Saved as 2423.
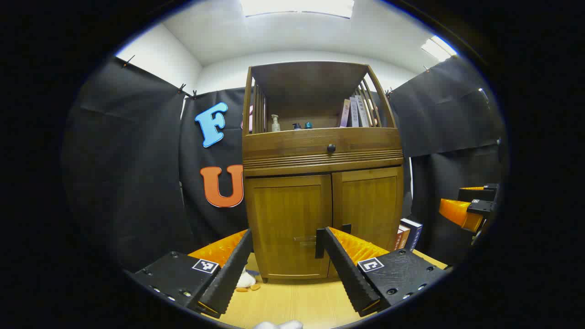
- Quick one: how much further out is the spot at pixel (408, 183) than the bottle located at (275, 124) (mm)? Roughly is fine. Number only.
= 196
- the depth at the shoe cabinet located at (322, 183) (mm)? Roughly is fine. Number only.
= 432
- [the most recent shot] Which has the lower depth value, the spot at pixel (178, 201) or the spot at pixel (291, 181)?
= spot at pixel (291, 181)
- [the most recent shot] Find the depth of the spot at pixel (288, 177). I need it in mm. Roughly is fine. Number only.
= 439
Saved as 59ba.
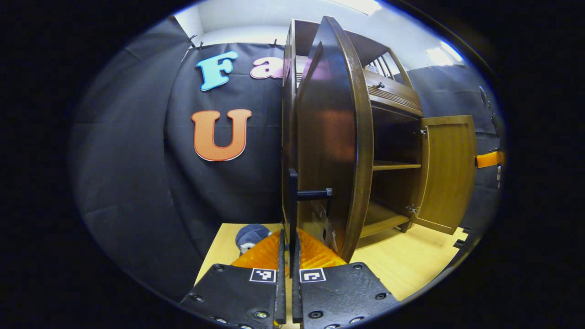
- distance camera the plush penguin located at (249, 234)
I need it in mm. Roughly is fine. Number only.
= 271
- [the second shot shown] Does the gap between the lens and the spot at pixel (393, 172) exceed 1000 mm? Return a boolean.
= False
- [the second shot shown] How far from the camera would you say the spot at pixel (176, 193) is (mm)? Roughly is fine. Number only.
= 528
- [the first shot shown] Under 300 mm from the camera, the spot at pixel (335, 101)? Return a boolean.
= False
